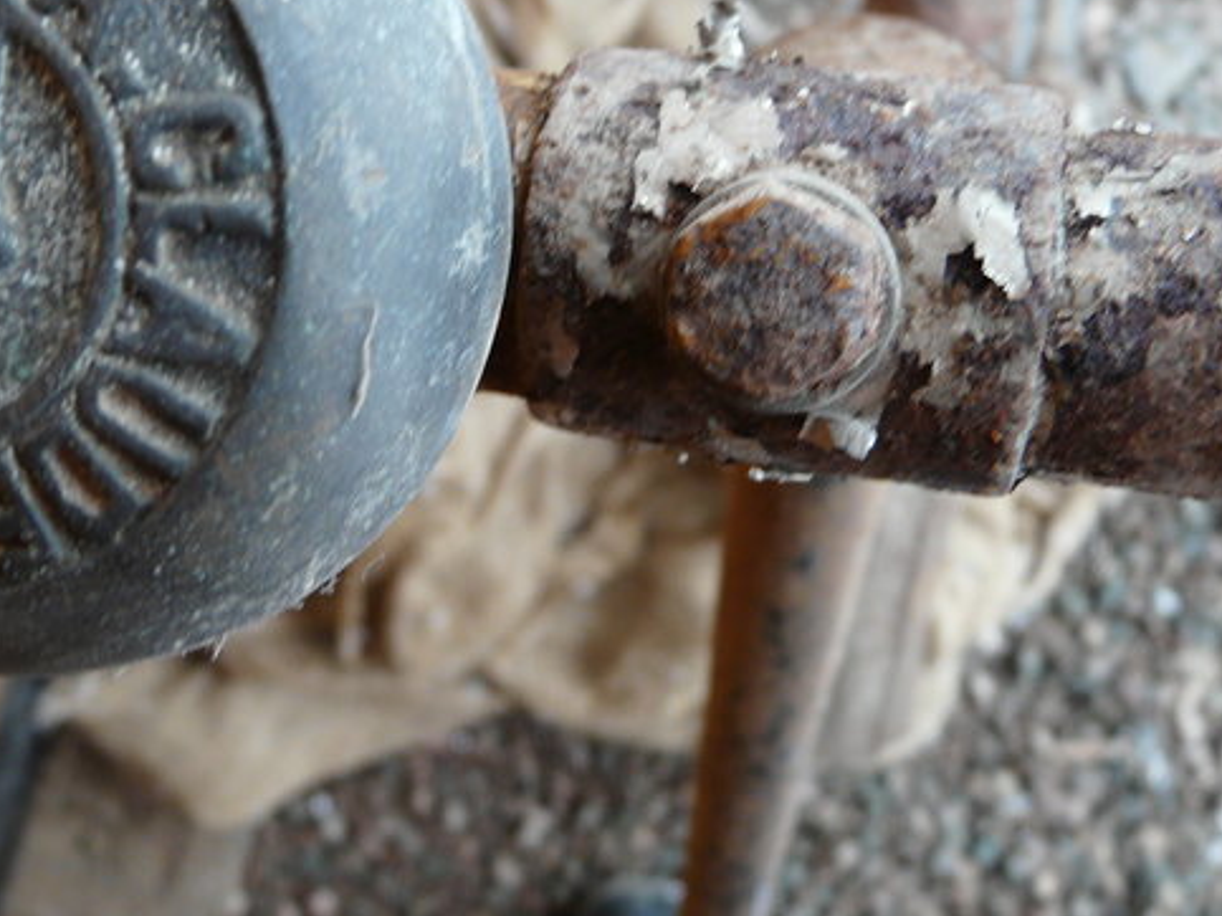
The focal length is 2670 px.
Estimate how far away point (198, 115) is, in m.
0.17
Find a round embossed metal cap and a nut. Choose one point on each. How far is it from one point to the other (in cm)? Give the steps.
Round embossed metal cap: at (34, 201), depth ≈ 16.5 cm
Nut: at (783, 289), depth ≈ 16.7 cm
Offset across the image ≈ 4.7 cm
Depth offset = 16.7 − 16.5 = 0.2 cm
Distance = √(offset across the image² + depth offset²) = √(4.7² + 0.2²) = 4.7 cm
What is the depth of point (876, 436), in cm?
17.9
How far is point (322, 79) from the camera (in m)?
0.17
